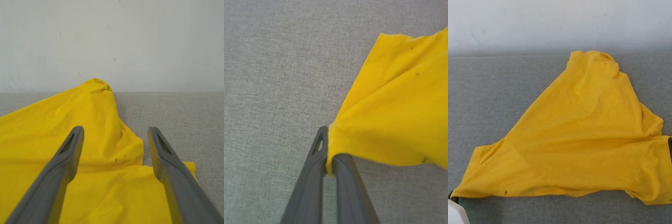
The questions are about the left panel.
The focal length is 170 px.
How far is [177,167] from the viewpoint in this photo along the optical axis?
78 millimetres

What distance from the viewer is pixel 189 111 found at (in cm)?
33.8

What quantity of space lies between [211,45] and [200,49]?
0.027 m

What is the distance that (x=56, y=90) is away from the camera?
0.624m

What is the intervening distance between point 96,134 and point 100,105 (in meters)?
0.063

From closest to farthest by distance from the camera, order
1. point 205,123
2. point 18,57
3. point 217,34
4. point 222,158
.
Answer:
point 222,158 → point 205,123 → point 217,34 → point 18,57

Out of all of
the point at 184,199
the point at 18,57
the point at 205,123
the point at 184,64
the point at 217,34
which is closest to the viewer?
the point at 184,199

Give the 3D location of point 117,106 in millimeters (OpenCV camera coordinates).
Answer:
(12, -11, 367)

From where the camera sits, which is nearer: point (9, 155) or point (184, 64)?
point (9, 155)

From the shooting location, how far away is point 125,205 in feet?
0.622

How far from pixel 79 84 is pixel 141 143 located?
415 millimetres

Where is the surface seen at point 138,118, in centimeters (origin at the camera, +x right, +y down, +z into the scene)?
(5.3, 1.2, 32.6)

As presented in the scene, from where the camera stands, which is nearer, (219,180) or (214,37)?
(219,180)

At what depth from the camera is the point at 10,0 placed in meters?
0.451

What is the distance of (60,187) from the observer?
0.073 m

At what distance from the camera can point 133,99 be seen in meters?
0.392

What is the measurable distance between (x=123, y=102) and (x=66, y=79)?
0.960 feet

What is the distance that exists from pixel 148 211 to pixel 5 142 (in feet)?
0.814

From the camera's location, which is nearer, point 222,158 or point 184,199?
point 184,199

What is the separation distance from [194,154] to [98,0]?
0.414m

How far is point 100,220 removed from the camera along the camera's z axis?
0.588 feet

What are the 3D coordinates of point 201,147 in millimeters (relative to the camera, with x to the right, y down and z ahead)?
(138, 55, 256)

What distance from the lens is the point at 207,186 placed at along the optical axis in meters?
0.206
